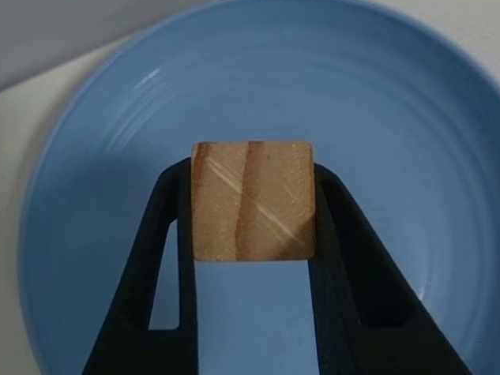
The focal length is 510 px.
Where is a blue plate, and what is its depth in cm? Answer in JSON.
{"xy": [449, 161], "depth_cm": 20.2}
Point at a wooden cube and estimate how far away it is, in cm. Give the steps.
Position in the image: (253, 201)
Edge pixels: (191, 201), (315, 201)
Span in pixels = 315 - 191 = 124 px
True span ~ 2.7 cm
Depth = focal length * true span / span in pixels = 510 * 2.7 / 124 = 11.1 cm
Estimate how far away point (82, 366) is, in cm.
20.3
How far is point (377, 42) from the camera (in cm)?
20.6
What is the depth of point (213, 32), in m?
0.217
